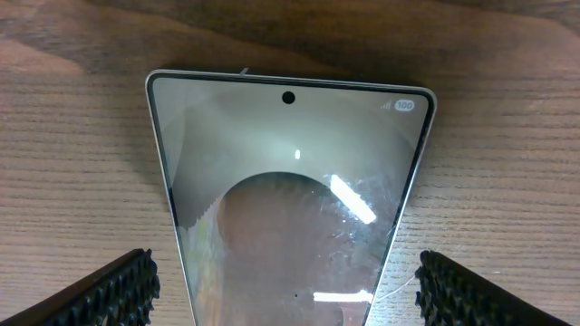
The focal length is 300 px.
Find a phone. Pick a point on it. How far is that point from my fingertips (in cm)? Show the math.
Where the fingertips would meet: pixel (290, 267), depth: about 9.5 cm
Phone: pixel (291, 152), depth: about 9.1 cm
Ahead = object depth - fingertip depth = 9.1 - 9.5 = -0.4 cm
Right of the fingertips: about 0.0 cm
Down from the fingertips: about -3.7 cm
Total distance = sqrt(ahead^2 + right^2 + down^2) = sqrt((-0.4)^2 + 0.0^2 + (-3.7)^2) = 3.7 cm
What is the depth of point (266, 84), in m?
0.079
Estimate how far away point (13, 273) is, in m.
0.132
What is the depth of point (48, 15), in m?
0.077
